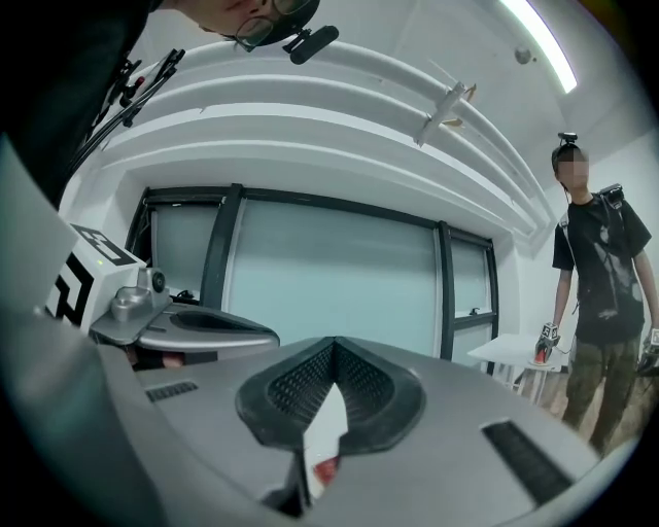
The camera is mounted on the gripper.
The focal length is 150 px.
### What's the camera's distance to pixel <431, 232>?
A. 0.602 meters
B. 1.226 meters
B

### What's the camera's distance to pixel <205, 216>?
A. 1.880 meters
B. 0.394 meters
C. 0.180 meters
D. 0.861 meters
D

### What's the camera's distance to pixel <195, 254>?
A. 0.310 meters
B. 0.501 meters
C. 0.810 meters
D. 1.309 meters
C

